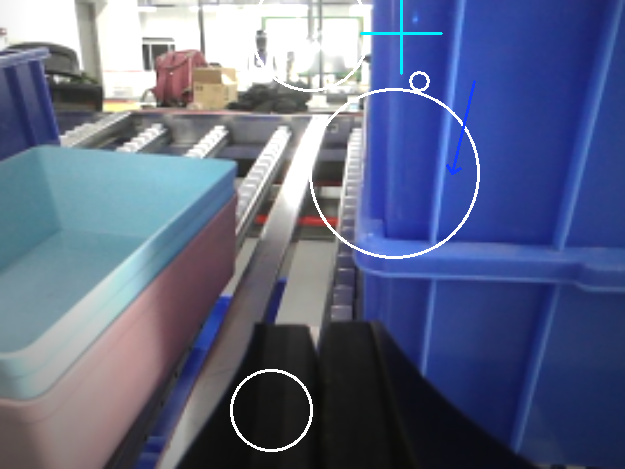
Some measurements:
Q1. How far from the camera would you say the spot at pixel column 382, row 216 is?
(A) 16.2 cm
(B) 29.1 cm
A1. B

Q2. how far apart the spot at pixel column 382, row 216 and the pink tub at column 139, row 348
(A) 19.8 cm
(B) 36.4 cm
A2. A

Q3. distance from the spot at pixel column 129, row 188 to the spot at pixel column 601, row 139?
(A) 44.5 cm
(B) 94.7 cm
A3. A

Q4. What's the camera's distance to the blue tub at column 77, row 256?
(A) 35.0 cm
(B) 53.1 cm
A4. B

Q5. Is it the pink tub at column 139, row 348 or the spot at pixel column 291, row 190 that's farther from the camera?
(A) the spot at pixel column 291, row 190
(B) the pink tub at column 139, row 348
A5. A

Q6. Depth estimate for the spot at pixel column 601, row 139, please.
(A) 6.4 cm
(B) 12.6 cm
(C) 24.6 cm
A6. C

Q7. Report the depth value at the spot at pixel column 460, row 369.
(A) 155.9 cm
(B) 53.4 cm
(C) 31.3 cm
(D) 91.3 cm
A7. C

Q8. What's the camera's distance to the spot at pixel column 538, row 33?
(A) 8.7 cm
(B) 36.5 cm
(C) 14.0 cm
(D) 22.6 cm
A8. D

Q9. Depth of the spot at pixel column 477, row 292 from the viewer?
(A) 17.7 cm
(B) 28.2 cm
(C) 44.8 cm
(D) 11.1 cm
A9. B

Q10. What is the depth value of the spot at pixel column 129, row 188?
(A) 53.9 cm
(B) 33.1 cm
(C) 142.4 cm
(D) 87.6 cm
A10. A

